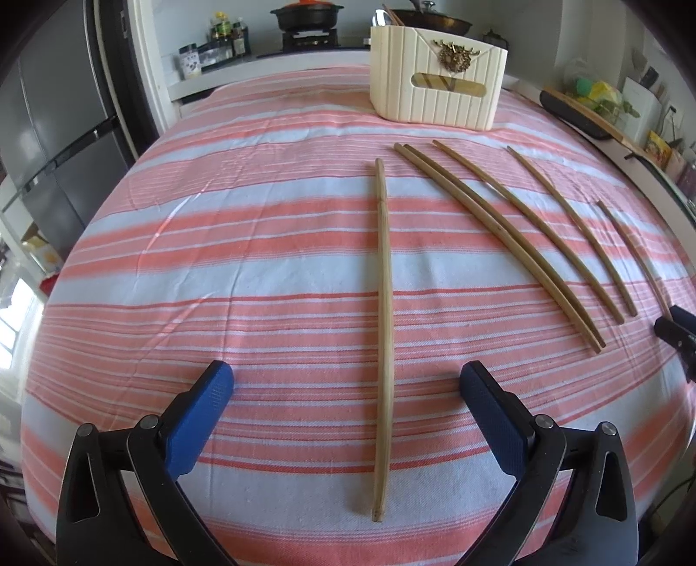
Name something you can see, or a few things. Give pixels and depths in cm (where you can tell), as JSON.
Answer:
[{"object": "cream ribbed utensil box", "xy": [437, 76], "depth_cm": 22.0}, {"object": "fridge", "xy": [52, 131]}]

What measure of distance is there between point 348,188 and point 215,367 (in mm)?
146

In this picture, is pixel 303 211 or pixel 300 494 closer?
pixel 300 494

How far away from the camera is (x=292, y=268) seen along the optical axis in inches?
5.59

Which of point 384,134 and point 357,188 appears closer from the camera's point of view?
point 357,188

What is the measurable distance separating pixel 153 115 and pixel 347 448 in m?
0.82

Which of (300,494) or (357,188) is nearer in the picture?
(300,494)

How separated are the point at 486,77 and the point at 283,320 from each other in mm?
339

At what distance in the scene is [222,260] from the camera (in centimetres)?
14.7

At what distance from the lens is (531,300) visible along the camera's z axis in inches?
4.99

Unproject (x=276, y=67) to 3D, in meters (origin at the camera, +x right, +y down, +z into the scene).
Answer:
(-0.176, -0.555, 0.491)

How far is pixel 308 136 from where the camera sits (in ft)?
0.79

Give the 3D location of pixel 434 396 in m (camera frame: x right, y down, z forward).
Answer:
(0.037, 0.045, 0.101)

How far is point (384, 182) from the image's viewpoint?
18.7cm

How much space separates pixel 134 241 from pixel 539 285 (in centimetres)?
28.8

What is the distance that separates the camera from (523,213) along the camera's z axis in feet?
0.56

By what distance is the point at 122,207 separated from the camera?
0.634ft

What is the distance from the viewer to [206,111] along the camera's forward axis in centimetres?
34.9
